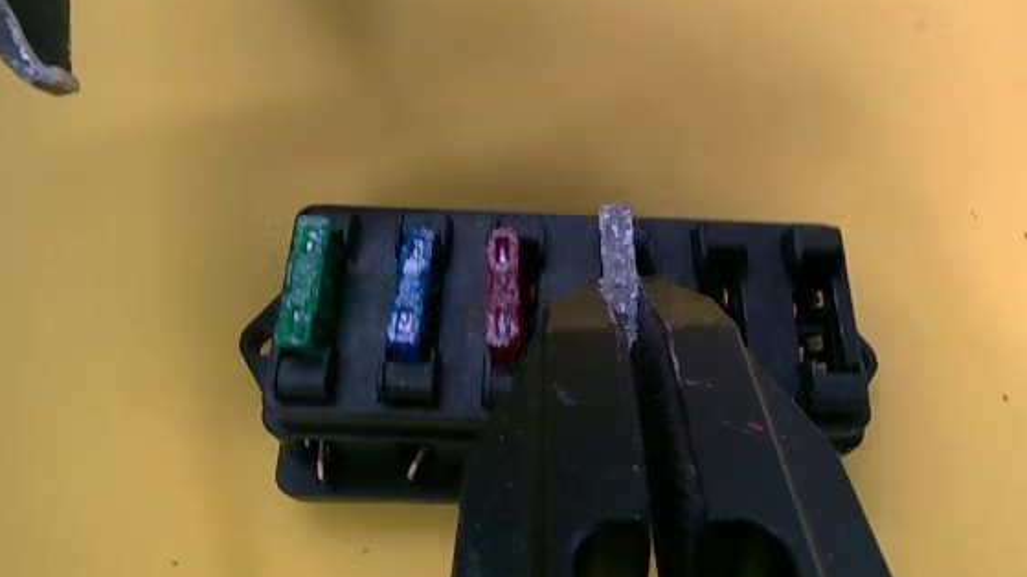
Report the longest visible dimension of the green fuse @ (309, 304). I need it in mm. Format: JSON
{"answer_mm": 21}
Please estimate the real-world length of the red fuse @ (509, 291), taking its longest visible dimension. I need it in mm. Format: JSON
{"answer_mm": 21}
